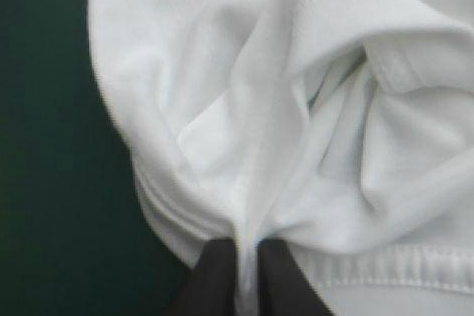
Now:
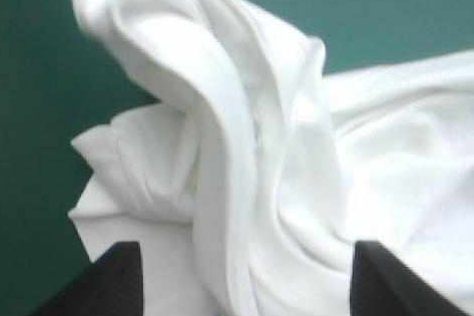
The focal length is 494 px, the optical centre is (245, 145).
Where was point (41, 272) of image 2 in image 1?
out of view
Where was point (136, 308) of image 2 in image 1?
on the gripper
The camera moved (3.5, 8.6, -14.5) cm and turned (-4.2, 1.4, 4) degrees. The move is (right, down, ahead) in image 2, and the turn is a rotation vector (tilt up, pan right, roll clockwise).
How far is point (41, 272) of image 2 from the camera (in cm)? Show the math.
Match in image 1: out of view, so can't triangulate
Depth by eye ~ 24.7 cm
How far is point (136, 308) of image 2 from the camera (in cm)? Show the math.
Match in image 1: it moves with the camera, so can't triangulate
Depth by eye ~ 11.3 cm
